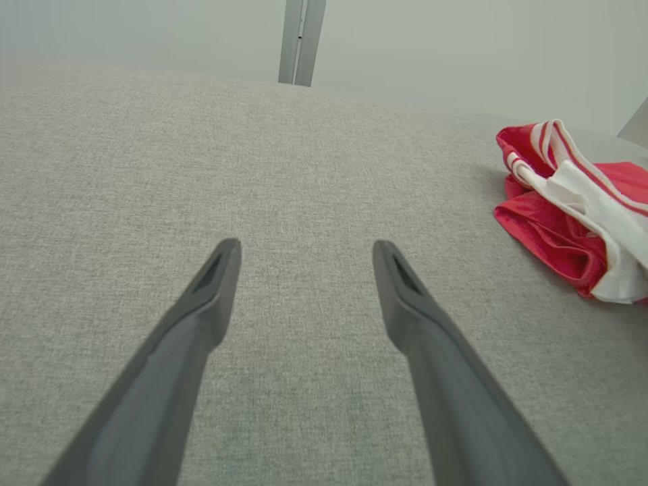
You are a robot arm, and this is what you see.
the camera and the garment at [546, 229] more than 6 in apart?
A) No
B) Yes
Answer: B
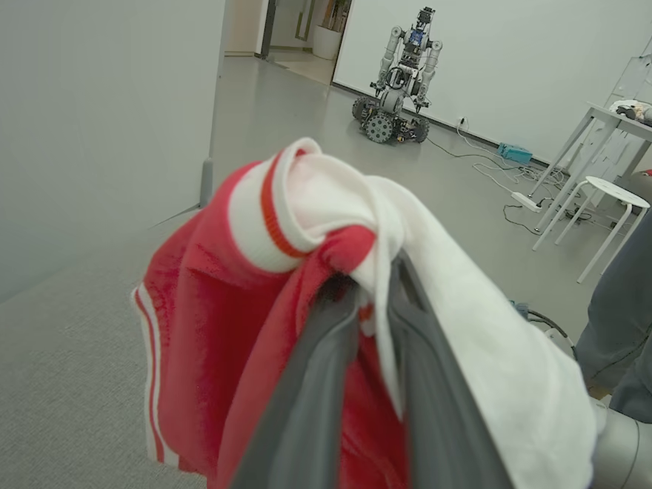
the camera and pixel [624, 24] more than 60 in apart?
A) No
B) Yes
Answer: B
